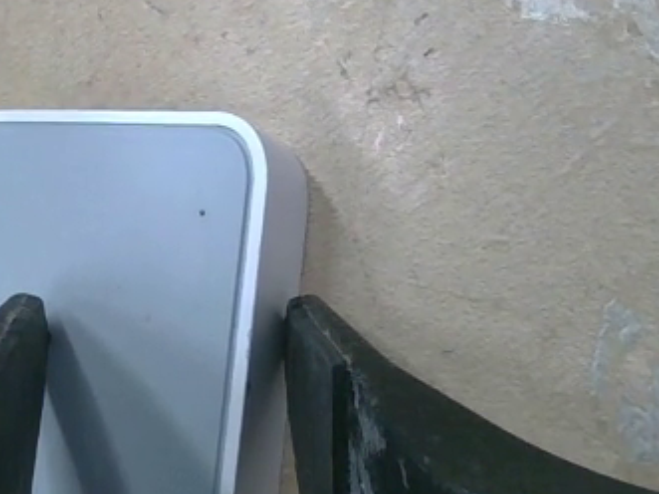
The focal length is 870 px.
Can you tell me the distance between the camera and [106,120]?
147mm

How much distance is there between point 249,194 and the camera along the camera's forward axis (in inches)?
5.46

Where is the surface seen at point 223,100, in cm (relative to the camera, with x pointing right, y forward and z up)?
(-2.1, 16.7, 2.9)

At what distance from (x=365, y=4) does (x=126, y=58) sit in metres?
0.050

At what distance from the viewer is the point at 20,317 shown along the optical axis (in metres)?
0.134

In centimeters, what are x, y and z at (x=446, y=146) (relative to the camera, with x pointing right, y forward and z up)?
(1.9, 15.4, 1.7)

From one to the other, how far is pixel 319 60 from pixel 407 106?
0.019 meters

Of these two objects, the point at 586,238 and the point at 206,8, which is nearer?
the point at 586,238

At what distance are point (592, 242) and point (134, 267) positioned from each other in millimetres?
74

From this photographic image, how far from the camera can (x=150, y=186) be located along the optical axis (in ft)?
0.471

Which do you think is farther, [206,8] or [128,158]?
[206,8]

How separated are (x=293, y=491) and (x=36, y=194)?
0.070m

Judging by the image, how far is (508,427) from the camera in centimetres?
14.6

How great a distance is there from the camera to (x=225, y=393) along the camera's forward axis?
0.450 ft

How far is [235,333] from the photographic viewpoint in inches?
5.40

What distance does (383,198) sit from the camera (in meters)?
0.156

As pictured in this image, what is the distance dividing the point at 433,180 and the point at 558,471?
7.3 cm

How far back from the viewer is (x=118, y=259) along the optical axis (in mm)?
144

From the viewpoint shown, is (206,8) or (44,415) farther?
(206,8)

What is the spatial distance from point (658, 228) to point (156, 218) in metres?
0.079

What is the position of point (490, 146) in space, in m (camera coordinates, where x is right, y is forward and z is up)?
(0.026, 0.152, 0.017)
